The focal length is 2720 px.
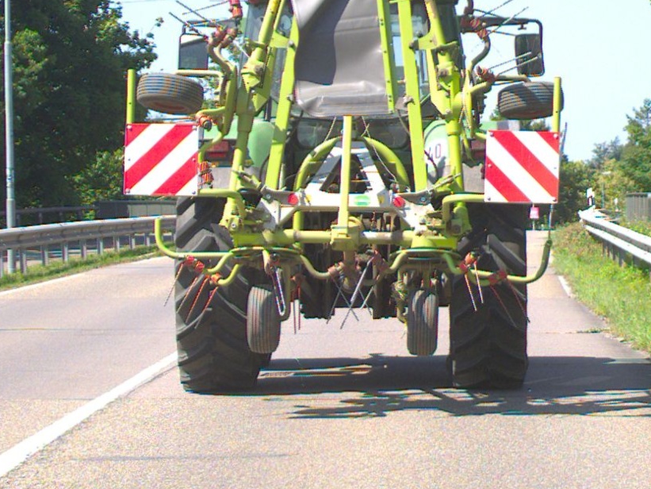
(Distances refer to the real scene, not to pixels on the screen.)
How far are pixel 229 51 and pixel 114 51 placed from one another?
53.2 metres

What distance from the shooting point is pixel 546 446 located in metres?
14.6

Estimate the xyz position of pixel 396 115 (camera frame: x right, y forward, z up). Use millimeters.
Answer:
(399, 15128, 715)

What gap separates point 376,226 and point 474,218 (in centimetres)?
252

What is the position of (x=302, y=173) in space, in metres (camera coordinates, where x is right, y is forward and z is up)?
(-0.14, 16.38, 0.43)

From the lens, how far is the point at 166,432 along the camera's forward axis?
51.4ft

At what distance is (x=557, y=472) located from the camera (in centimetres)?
1344

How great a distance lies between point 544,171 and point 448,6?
1404 millimetres

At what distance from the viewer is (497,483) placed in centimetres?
1294

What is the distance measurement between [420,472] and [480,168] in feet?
9.73

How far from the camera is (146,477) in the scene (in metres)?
13.2

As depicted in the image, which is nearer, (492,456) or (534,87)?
(492,456)

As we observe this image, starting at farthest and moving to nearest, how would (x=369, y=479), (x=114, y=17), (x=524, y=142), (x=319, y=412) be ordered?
(x=114, y=17), (x=319, y=412), (x=524, y=142), (x=369, y=479)

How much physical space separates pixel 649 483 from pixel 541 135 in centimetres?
479

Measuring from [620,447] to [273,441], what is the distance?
1928 millimetres

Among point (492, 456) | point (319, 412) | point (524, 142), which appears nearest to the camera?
point (492, 456)

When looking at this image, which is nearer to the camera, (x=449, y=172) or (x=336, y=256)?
(x=449, y=172)

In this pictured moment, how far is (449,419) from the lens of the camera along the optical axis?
1624 cm

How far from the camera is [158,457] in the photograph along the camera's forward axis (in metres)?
14.2

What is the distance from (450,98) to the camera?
51.5ft

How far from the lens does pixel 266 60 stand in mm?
15908

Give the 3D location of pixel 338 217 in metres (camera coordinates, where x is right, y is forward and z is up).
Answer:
(0.08, 15.89, 0.16)

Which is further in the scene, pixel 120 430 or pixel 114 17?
pixel 114 17
